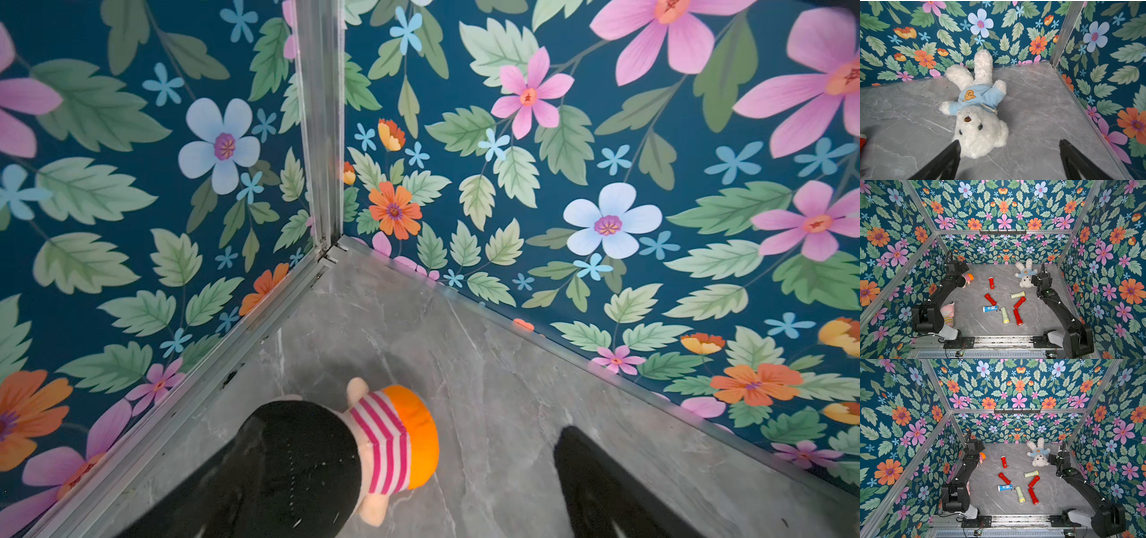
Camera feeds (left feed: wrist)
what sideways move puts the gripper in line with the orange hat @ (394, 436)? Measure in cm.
left by 1.8cm
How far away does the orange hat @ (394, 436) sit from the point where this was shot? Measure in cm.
26.0cm
